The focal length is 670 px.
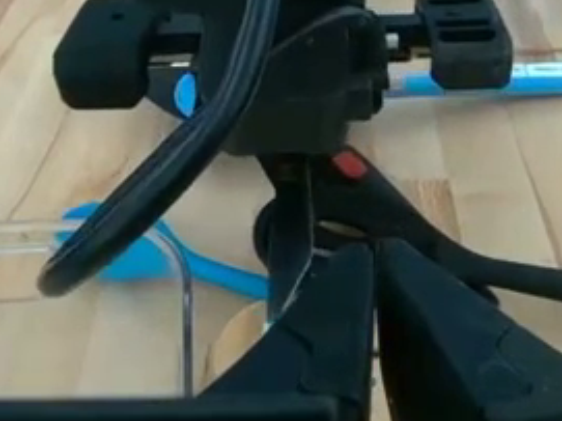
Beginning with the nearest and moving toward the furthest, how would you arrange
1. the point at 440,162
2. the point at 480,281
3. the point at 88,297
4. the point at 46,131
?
the point at 480,281, the point at 88,297, the point at 440,162, the point at 46,131

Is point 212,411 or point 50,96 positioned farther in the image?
point 50,96

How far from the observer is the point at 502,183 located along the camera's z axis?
0.358 metres

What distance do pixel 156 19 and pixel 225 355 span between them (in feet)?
0.476

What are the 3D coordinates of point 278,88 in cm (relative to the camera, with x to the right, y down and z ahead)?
(0.0, -3.9, 21.1)

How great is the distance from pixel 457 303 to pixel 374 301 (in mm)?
11

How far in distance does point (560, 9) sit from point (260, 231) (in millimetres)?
273

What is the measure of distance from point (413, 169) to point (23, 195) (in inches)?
8.50

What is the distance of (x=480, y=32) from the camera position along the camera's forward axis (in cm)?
25.8

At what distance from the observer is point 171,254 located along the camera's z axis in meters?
0.328

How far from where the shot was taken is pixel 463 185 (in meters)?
0.359

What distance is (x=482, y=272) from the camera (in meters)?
0.292

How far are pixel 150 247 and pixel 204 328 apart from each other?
0.160 ft

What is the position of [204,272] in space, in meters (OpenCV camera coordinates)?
(-0.035, 0.028, 0.320)

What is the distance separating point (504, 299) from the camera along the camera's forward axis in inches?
12.16

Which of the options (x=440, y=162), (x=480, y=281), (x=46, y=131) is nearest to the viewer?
(x=480, y=281)

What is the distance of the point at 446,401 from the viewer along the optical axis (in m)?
0.069

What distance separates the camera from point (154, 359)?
0.304 meters

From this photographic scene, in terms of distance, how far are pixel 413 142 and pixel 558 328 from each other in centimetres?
13.5

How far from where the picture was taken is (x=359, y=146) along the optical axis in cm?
38.4

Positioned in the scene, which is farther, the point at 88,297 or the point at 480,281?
the point at 88,297

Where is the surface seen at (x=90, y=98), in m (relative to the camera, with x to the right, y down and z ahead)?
(-0.077, -0.046, 0.274)

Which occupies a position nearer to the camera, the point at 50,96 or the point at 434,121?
the point at 434,121
